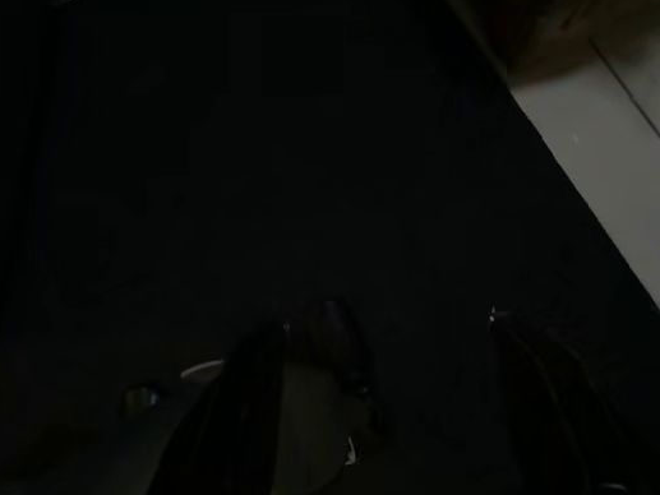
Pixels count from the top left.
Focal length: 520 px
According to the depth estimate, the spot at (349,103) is 61.2 centimetres from the camera.
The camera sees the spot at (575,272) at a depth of 55.7 centimetres.
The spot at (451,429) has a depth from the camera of 56.4 centimetres.
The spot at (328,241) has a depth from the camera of 60.0 centimetres.
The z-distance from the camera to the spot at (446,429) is 56.5 centimetres.
